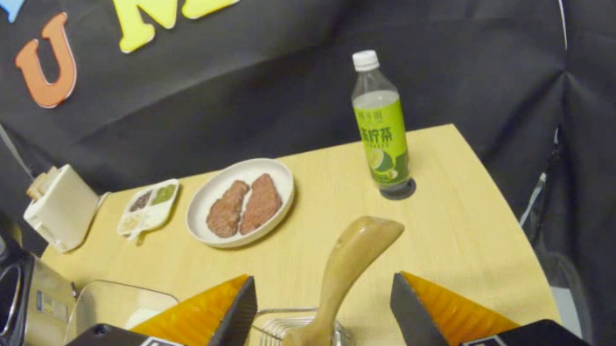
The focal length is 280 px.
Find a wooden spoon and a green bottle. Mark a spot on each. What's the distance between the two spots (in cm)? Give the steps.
Wooden spoon: at (371, 233), depth ~ 13.6 cm
Green bottle: at (374, 98), depth ~ 33.2 cm
Gap in the image plane ~ 14.3 cm
Depth gap = 33.2 - 13.6 = 19.6 cm
Total distance = sqrt(gap in the image plane**2 + depth gap**2) = sqrt(14.3**2 + 19.6**2) = 24.3 cm
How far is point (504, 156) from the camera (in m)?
0.694
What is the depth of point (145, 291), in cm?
35.9
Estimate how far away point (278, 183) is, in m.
0.479
